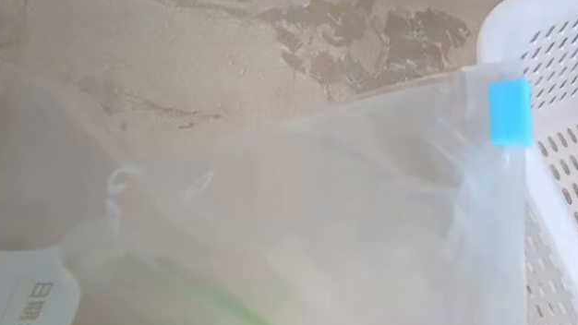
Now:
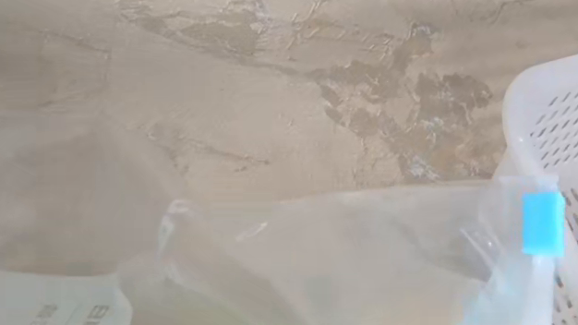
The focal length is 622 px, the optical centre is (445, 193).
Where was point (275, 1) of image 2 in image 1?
out of view
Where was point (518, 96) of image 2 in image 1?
[497, 29]
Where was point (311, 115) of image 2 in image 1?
[266, 62]
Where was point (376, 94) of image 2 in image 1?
[339, 36]
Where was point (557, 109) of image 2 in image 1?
[540, 46]
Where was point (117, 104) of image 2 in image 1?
[38, 56]
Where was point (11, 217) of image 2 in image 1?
out of view
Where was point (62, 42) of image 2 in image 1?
out of view
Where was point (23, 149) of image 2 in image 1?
out of view
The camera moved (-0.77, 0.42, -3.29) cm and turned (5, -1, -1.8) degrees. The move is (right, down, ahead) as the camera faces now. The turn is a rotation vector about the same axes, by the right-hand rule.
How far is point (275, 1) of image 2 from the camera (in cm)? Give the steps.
Same point in image 1: out of view, so can't triangulate
Depth ≈ 38.6 cm
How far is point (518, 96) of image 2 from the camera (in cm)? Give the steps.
Same point in image 1: (497, 29)
Lens distortion: small, but non-square pixels can throw off triangulation
Depth ≈ 30.2 cm
